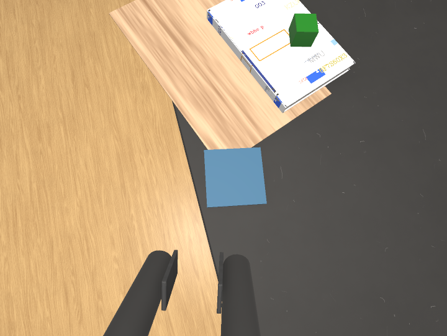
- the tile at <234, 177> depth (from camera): 37 cm.
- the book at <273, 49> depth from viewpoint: 41 cm.
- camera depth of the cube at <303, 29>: 38 cm.
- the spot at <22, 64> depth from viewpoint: 117 cm.
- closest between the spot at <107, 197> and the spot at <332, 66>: The spot at <332, 66>.
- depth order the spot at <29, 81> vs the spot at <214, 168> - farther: The spot at <29, 81>.
